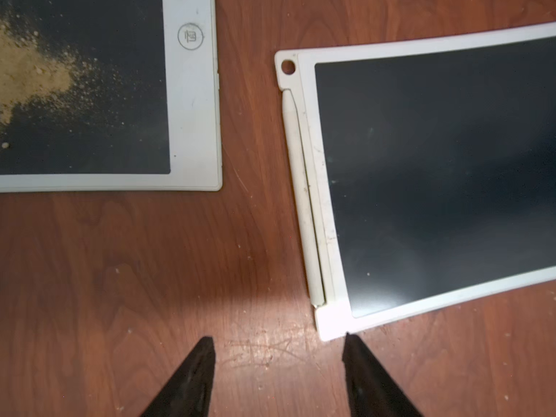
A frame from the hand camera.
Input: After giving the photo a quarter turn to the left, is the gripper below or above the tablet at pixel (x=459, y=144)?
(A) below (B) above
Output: A
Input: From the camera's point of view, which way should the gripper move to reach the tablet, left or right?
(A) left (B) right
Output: B
